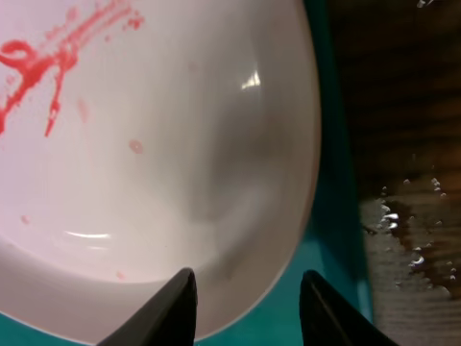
For the fingertips to be even with the turquoise tray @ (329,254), the arm must advance 17 millimeters.
Counting only the direction the gripper points, the white plate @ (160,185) is ahead of the jaw tips by 30 millimeters.
The lateral shift required before the jaws line up with the white plate is 32 millimeters left.
For the arm to point straight at the white plate, its up/down shift in the gripper's own frame is 19 millimeters up.
For alignment with the turquoise tray, the direction of travel is right.
